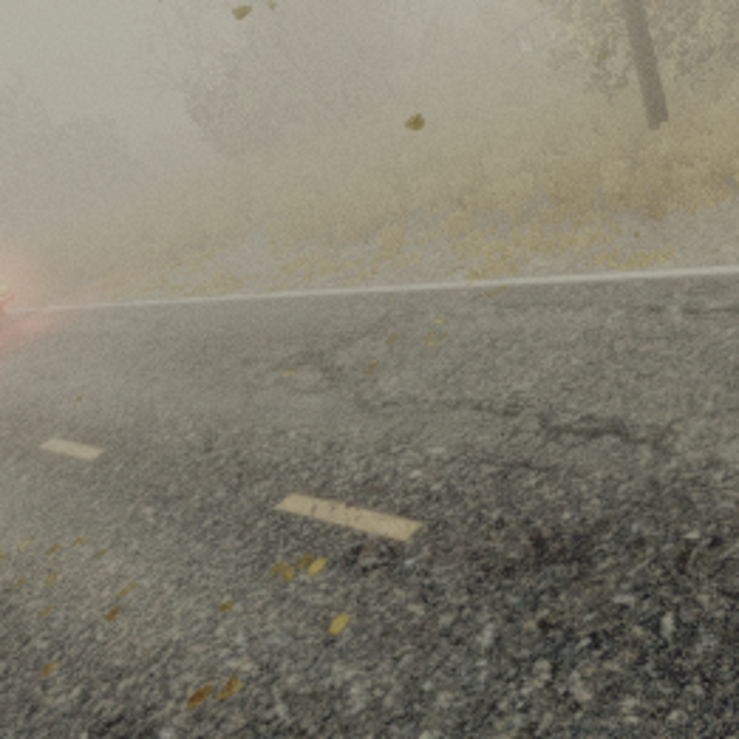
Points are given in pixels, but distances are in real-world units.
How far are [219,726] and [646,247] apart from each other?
6.18m

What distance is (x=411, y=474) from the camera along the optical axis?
6.29 meters

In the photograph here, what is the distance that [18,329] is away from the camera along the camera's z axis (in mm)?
18875

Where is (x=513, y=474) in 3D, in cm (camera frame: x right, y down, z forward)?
(94, 67, 568)

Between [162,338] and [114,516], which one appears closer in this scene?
[114,516]

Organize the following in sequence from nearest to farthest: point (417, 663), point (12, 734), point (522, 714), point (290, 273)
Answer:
point (522, 714)
point (417, 663)
point (12, 734)
point (290, 273)

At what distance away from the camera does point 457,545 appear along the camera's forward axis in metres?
5.27

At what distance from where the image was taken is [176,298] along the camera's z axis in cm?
1561

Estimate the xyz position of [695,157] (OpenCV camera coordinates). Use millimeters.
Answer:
(3941, -2563, 10448)

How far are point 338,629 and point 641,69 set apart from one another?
915 cm

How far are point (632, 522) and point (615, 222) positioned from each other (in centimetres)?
602

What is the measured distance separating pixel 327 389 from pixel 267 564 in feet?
8.72

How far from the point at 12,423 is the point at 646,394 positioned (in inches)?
354

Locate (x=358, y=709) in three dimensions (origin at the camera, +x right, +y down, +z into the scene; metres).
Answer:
(-0.03, 1.65, 4.46)

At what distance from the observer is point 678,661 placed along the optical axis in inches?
147

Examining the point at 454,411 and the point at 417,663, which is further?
the point at 454,411

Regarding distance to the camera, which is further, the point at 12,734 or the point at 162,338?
the point at 162,338

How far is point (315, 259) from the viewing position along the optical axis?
14129 millimetres

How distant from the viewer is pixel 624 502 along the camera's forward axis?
488cm

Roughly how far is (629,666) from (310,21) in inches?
1035

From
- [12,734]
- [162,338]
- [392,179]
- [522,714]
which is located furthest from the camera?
[392,179]

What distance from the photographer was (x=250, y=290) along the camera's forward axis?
47.4 feet
